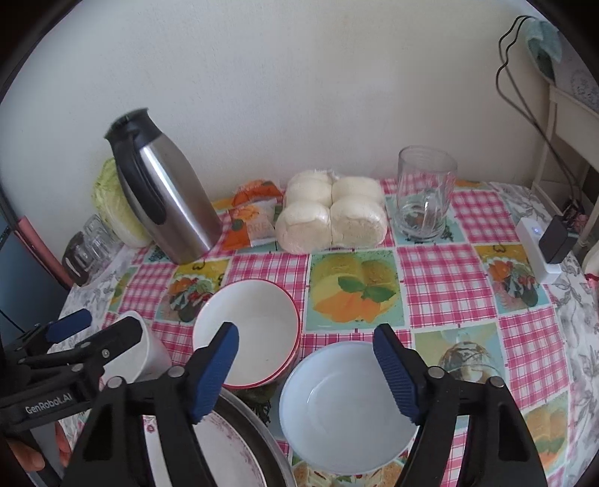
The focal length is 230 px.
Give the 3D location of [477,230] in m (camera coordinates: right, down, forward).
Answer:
(0.281, -0.054, 0.292)

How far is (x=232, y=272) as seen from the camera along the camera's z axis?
0.335m

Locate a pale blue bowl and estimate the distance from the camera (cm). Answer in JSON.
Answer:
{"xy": [344, 405], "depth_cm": 17.5}

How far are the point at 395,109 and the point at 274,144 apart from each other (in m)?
0.249

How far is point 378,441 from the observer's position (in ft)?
0.465

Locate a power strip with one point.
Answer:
(535, 247)

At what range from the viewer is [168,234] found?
33.2 cm

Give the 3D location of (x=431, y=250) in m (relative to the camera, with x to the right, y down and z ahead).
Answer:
(0.180, -0.018, 0.288)

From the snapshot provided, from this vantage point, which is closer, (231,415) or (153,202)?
(231,415)

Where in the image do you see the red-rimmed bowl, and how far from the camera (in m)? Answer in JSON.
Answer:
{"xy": [251, 337], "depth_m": 0.265}

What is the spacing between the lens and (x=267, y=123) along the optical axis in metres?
0.381

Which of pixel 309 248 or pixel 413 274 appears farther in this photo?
pixel 309 248

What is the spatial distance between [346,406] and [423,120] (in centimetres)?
47.8

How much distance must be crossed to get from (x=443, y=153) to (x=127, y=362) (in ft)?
1.724

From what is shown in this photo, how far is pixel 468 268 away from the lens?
0.833 ft

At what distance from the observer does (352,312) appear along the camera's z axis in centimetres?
25.7

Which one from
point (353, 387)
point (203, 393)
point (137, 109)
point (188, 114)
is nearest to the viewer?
point (203, 393)

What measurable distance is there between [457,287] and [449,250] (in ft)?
0.216

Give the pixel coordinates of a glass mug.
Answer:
(425, 195)

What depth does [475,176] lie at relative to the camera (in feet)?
1.301

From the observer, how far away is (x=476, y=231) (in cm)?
29.0
